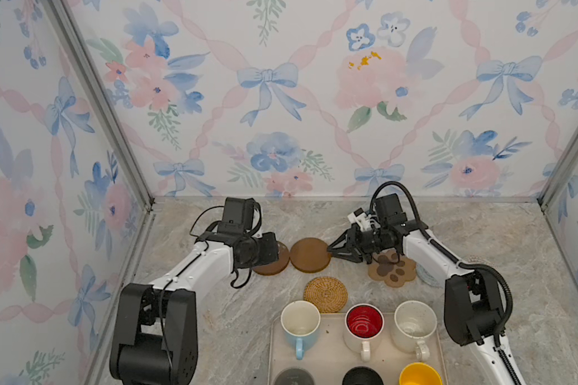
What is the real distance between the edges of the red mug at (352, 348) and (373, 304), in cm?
10.4
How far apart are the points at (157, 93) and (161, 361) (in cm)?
73.3
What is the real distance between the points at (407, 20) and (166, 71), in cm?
55.3
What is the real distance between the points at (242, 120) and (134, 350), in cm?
70.7
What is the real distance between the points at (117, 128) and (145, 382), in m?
0.748
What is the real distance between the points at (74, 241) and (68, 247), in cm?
2.2
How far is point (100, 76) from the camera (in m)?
0.965
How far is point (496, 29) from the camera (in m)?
0.897
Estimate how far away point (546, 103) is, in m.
1.026
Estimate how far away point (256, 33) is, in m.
0.899
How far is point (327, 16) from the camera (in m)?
0.877
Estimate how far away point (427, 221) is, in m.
1.180
